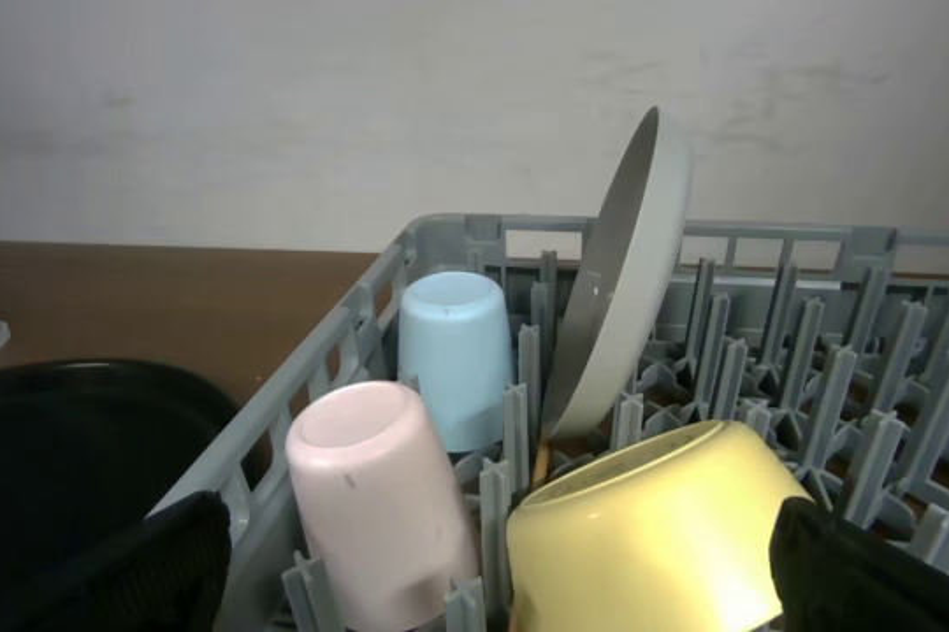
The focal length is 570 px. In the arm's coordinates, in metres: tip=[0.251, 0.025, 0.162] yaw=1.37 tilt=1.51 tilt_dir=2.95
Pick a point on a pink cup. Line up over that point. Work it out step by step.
Pink cup: at (383, 515)
Spot straight below the gripper: below the picture
Error right in the picture: about -0.047 m
Error up in the picture: about 0.086 m
Picture right, in the arm's axes = (cos(yaw), sin(yaw)) = (cos(1.37), sin(1.37)) = (0.199, 0.980)
Picture up, in the arm's axes = (-sin(yaw), cos(yaw)) = (-0.980, 0.199)
Move = error right * picture right + error up * picture up = -0.047 * (0.199, 0.980) + 0.086 * (-0.980, 0.199) = (-0.094, -0.029) m
New position = tip + move = (0.251, 0.025) + (-0.094, -0.029) = (0.157, -0.004) m
Length of the move = sqrt((-0.094)^2 + (-0.029)^2) = 0.098 m
Lined up before moving (within 0.02 m)? 0.098 >= 0.02, so no
